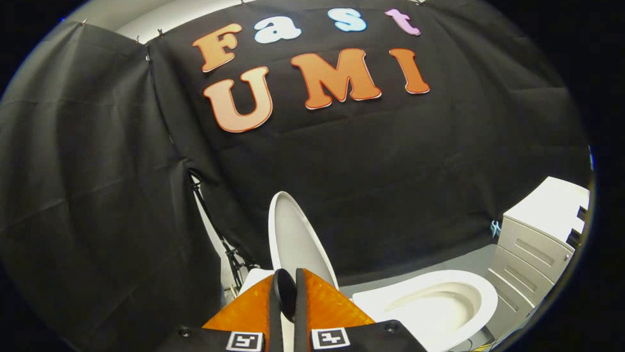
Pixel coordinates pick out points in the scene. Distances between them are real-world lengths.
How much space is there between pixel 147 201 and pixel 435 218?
60.04 inches

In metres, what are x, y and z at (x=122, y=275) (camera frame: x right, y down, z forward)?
(-0.694, 0.413, 0.444)

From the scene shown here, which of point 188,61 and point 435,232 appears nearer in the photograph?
point 188,61

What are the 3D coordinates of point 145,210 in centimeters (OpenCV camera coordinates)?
(-71.7, 15.9, 69.1)

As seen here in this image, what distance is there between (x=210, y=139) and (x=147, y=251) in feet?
2.451

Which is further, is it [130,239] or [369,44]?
[369,44]

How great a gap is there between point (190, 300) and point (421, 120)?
158.7cm

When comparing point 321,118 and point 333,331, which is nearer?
point 333,331

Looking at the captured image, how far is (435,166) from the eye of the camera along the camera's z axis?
1011mm

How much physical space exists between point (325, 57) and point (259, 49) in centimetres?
34.8

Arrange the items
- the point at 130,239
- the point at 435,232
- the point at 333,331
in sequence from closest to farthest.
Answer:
the point at 333,331 < the point at 130,239 < the point at 435,232

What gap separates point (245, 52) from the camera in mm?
900

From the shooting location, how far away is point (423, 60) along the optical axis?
913 millimetres

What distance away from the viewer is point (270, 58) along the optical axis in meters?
0.913

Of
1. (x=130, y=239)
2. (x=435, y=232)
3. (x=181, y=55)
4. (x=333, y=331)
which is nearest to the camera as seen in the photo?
(x=333, y=331)

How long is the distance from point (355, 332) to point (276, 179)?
1.045 metres

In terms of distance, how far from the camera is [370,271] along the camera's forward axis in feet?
3.957

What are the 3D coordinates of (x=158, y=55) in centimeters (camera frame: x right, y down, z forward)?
(-88.2, -87.9, 80.3)

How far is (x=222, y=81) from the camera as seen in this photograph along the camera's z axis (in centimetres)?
93.0

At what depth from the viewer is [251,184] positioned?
1.106 m

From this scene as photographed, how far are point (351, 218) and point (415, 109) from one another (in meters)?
0.754

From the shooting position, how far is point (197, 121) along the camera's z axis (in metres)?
1.026

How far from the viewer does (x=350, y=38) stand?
0.892 meters
